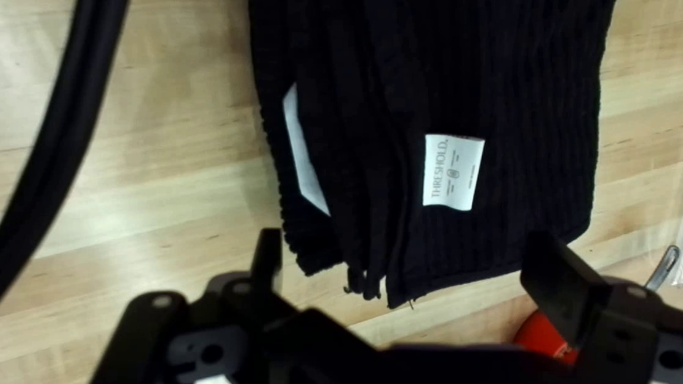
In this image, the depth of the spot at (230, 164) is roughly 23 cm.
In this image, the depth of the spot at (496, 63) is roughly 21 cm.
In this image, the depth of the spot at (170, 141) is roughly 21 cm.
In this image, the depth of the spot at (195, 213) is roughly 23 cm.
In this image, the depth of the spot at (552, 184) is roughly 26 cm.
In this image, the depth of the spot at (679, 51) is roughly 31 cm.
